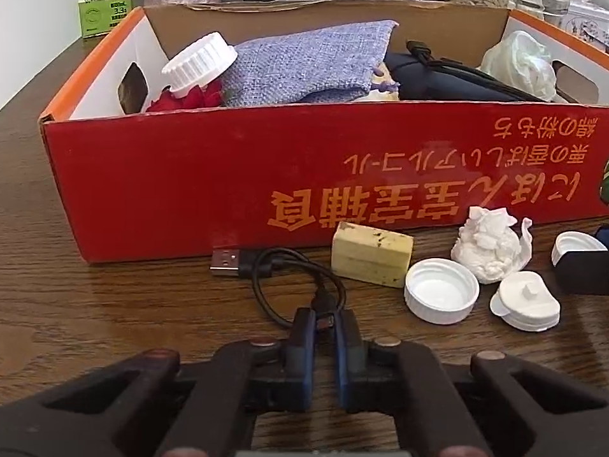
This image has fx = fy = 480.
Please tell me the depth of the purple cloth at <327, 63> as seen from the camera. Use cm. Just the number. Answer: 23
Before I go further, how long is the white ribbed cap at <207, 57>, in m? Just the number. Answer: 0.04
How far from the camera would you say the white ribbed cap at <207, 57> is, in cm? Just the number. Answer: 23
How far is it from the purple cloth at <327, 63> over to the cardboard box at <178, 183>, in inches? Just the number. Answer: 4
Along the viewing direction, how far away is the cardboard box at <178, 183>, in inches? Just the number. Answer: 7
